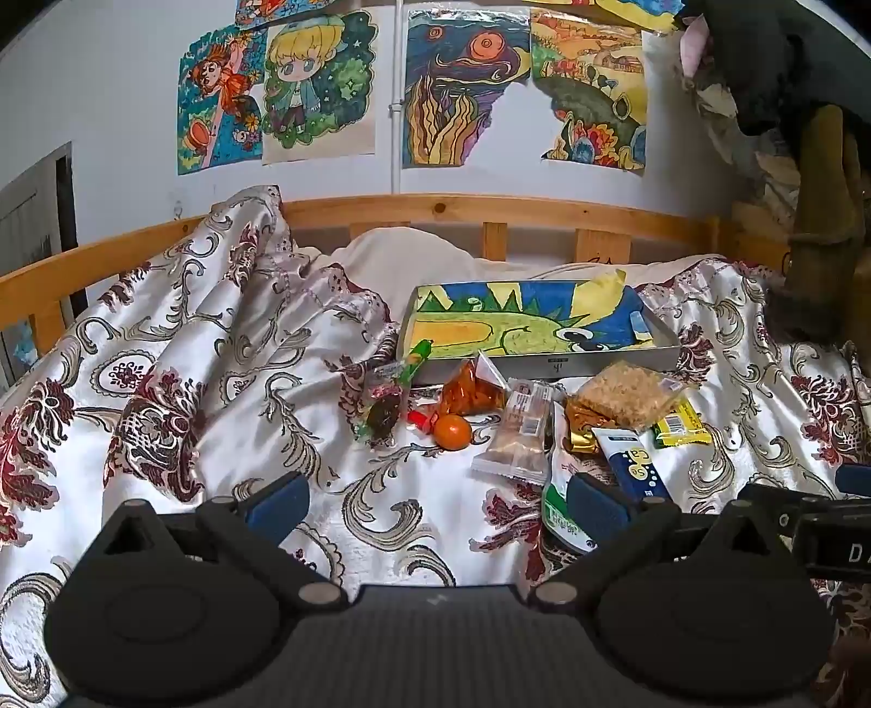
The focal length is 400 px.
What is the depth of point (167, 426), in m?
0.269
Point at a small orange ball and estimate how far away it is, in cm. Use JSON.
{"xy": [452, 431], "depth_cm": 35.1}
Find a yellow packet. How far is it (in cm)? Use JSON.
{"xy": [681, 426], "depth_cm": 32.7}
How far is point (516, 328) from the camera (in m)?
0.583
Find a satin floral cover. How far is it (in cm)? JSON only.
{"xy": [107, 414], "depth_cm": 24.9}
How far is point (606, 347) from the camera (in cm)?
51.3
